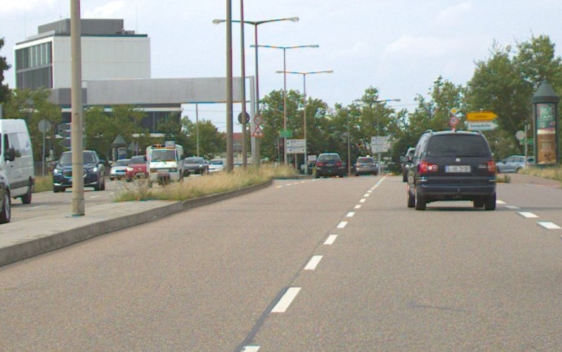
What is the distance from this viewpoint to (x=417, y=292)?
69.9 feet

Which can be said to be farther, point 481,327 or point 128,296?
point 128,296

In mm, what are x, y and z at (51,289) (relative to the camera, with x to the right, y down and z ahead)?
(-2249, 1108, 21241)

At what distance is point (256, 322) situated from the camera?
17574 mm

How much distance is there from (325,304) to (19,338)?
4.07 m

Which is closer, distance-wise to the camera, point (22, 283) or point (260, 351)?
point (260, 351)

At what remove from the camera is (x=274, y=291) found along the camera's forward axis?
21.4 m

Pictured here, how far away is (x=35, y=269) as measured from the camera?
24.5 metres

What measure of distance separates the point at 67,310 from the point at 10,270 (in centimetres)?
581

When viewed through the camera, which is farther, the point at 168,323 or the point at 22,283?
the point at 22,283

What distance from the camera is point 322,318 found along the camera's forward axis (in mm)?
18085

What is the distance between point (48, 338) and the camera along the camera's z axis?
16229 millimetres

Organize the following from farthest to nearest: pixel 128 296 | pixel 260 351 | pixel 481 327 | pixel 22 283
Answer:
pixel 22 283 > pixel 128 296 > pixel 481 327 > pixel 260 351

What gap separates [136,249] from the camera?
1155 inches

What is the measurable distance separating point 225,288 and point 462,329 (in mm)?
4951

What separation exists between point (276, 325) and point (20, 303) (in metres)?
3.17

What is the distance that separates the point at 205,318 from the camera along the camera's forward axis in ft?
59.5

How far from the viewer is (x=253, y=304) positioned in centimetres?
1959

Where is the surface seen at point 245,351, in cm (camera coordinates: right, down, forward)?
(-25, 123, 1527)

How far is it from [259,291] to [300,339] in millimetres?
5116

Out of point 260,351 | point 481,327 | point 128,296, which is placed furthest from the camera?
point 128,296

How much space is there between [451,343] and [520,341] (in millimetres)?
527

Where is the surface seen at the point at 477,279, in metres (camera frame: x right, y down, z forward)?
(2.12, 1.11, 23.22)
